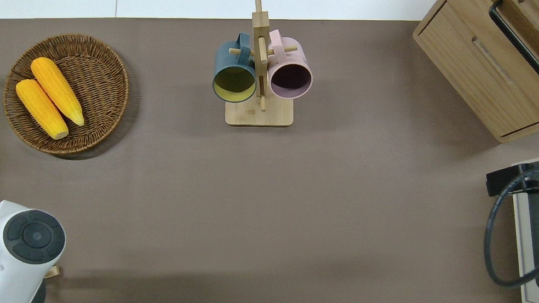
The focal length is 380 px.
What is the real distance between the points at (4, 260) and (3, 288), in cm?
3.1
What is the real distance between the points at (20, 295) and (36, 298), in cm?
3.1
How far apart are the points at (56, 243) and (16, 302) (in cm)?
7.4
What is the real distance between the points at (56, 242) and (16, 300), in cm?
7.3
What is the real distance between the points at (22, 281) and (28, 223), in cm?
6.6
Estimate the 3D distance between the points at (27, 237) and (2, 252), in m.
0.03
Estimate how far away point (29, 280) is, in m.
0.44
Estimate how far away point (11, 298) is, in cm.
42.8
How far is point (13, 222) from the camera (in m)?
0.44
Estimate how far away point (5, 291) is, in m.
0.42
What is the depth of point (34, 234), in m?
0.45
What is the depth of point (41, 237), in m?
0.46
